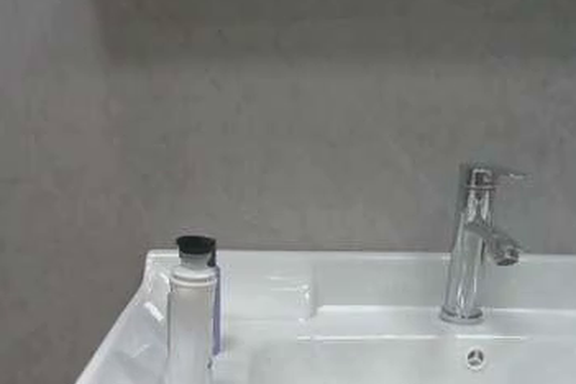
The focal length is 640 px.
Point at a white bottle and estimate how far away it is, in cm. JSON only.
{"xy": [192, 278], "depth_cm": 51.7}
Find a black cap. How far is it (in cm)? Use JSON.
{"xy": [192, 245], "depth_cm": 52.2}
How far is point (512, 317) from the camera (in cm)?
79.0
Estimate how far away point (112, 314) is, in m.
0.864
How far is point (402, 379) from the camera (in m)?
0.731
